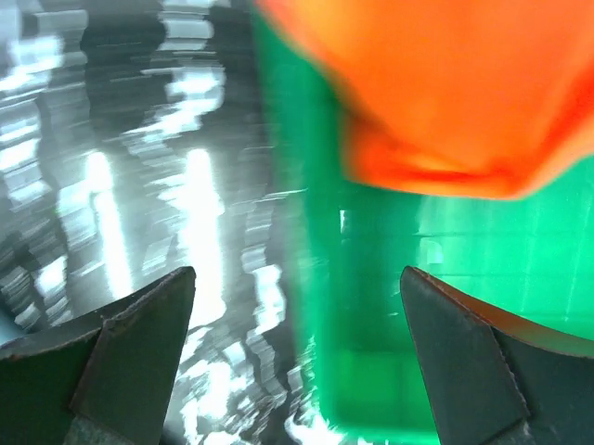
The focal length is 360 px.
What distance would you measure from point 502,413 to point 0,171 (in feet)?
1.094

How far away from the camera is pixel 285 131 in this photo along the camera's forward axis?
8.58 inches

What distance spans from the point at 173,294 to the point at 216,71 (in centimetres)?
14.4

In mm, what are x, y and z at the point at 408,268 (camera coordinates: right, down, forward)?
(43, 17, 145)

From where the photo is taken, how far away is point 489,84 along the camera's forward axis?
154 millimetres

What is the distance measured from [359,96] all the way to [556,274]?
0.541ft

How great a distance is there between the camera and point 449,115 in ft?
0.527

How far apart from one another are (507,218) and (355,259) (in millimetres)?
92

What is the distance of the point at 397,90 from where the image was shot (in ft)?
0.515

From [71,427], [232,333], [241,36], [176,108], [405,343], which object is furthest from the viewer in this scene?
[232,333]

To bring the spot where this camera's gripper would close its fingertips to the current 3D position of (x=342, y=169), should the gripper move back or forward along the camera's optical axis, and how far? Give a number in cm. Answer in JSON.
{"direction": "forward", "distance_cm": 6.9}

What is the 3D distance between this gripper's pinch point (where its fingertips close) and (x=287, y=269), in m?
0.101

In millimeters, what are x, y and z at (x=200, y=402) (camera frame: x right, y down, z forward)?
(-85, 151, 309)

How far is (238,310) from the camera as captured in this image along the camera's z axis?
0.269 metres

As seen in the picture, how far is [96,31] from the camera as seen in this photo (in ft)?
0.711

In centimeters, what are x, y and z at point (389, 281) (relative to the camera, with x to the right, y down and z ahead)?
(5.8, 3.6, 23.8)

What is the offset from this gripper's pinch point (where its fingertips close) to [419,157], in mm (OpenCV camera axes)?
(62, -55, 35)

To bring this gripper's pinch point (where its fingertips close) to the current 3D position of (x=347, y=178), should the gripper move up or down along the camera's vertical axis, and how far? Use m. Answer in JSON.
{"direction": "up", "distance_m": 0.048}

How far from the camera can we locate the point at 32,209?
0.271 metres

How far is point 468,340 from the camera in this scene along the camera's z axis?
0.301 feet

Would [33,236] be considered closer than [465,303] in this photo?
No

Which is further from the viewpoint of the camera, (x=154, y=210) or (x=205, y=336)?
(x=205, y=336)

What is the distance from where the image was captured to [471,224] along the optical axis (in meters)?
0.216

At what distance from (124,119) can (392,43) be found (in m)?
0.173

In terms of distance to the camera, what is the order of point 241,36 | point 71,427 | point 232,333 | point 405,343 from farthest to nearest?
point 232,333 > point 405,343 > point 241,36 > point 71,427

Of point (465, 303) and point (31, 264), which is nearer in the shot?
point (465, 303)

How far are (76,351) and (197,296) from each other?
203mm
